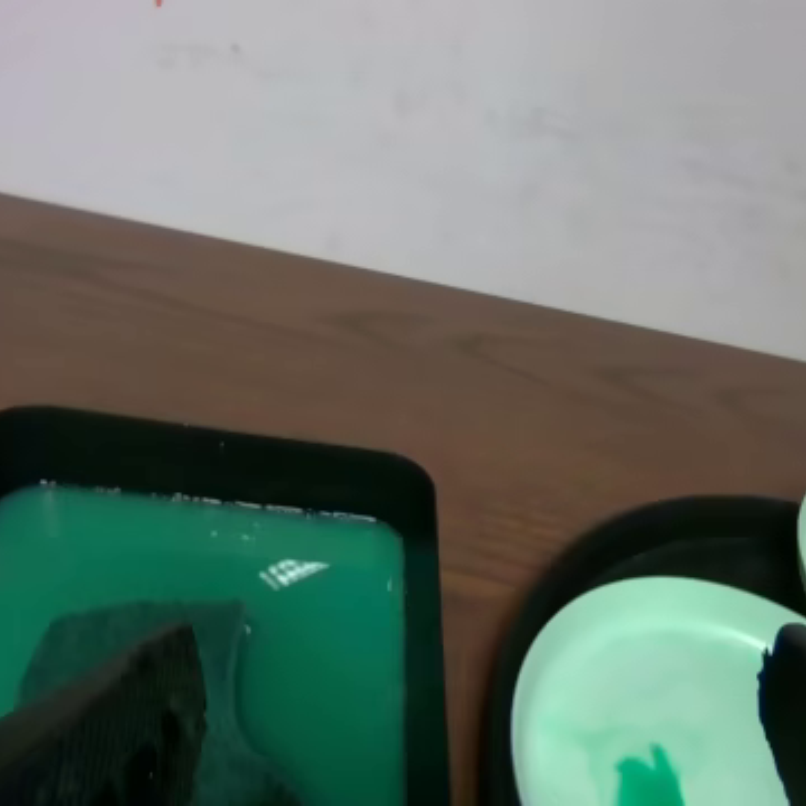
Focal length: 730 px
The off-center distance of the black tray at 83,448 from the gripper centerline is 17cm to the left.
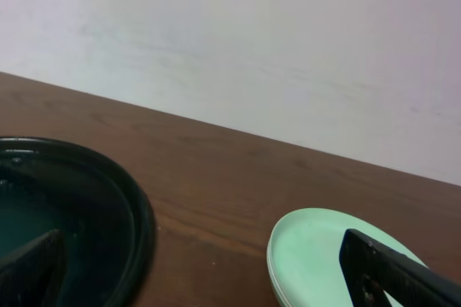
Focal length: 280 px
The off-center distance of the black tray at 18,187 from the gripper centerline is 23cm to the left.
